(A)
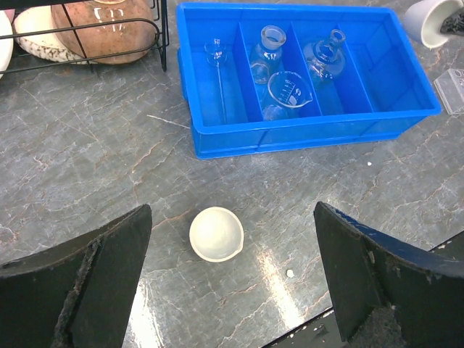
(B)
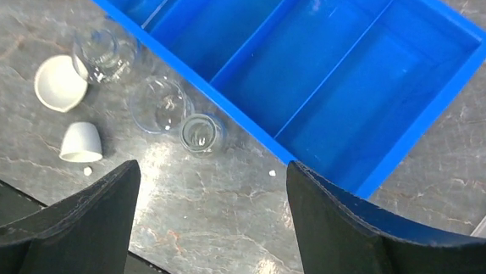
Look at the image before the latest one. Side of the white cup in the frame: right.
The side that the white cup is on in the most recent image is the left.
